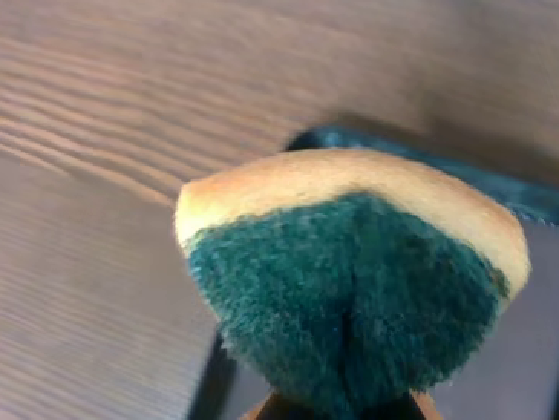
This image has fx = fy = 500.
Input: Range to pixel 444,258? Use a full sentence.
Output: Pixel 444,258 is at a depth of 73 mm.
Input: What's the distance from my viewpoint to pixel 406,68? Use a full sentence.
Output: In camera coordinates, pixel 406,68 has a depth of 307 mm.
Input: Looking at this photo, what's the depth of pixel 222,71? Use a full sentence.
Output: In this image, the depth of pixel 222,71 is roughly 332 mm.
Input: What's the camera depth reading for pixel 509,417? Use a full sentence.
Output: The z-distance from the camera to pixel 509,417 is 255 mm.
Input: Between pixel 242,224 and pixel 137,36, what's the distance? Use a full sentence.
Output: Taking depth into account, pixel 242,224 and pixel 137,36 are 313 mm apart.
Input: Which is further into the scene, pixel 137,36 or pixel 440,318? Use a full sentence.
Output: Depth comparison of pixel 137,36 and pixel 440,318: the farther is pixel 137,36.
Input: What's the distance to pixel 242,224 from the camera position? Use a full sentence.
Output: The estimated depth of pixel 242,224 from the camera is 76 mm.
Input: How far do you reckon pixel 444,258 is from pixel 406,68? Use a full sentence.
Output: Pixel 444,258 and pixel 406,68 are 260 mm apart.
